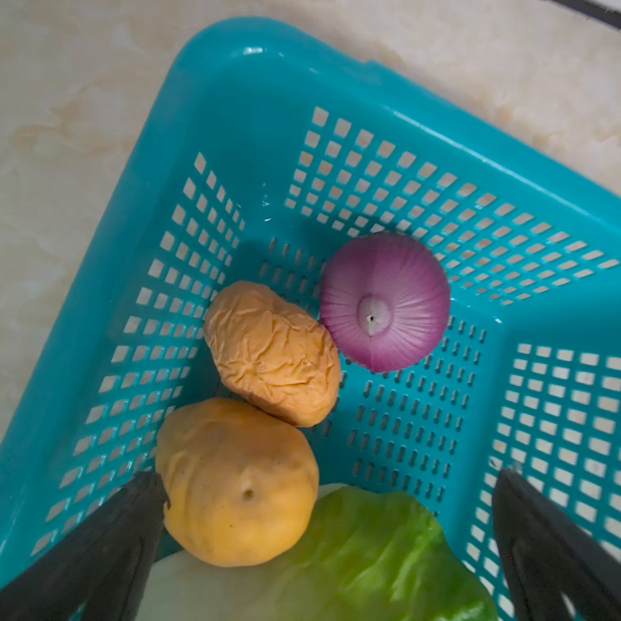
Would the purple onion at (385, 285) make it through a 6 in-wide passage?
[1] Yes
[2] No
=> 1
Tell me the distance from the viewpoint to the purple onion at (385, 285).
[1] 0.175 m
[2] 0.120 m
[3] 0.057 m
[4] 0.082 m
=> 1
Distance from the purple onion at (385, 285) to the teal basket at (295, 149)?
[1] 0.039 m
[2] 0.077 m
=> 2
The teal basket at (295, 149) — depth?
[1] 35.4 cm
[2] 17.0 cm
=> 2
